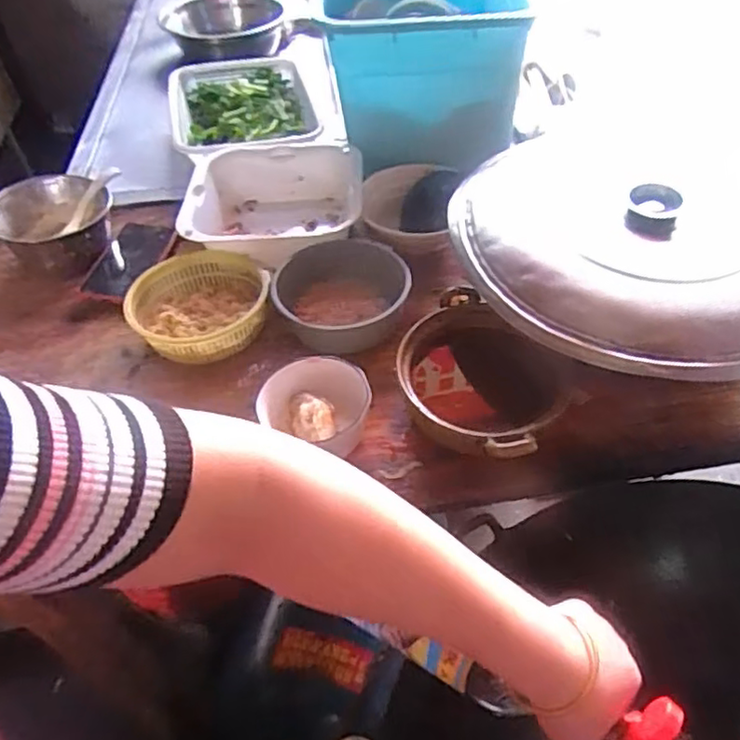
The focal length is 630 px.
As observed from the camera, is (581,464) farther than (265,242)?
No

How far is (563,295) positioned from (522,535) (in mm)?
241

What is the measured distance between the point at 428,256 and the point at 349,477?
21.63 inches

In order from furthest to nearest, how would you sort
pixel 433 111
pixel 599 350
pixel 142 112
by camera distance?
pixel 142 112
pixel 433 111
pixel 599 350

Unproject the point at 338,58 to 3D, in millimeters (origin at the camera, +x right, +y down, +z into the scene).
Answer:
(-37, -423, 864)

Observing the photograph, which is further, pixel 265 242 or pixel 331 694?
pixel 331 694

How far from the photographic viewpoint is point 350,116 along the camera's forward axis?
3.152 feet

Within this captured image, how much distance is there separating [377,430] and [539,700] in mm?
354

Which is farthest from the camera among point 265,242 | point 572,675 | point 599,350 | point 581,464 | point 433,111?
point 433,111

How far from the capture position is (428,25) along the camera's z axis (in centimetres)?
80.8

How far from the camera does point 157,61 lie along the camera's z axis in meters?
1.373

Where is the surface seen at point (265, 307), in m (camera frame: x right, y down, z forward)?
(-0.115, -0.073, 0.747)

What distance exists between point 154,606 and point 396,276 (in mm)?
727

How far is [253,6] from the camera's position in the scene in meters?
1.343

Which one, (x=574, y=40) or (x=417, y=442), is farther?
(x=574, y=40)

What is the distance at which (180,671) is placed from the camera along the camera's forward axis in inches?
44.00

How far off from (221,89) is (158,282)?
0.488 meters

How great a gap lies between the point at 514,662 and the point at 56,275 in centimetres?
76.3

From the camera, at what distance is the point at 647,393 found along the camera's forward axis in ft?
2.211

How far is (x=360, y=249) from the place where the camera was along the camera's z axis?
809 mm

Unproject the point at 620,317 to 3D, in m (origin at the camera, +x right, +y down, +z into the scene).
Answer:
(0.238, -0.050, 0.570)

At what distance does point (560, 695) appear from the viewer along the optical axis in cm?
35.3

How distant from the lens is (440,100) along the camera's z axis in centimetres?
92.1
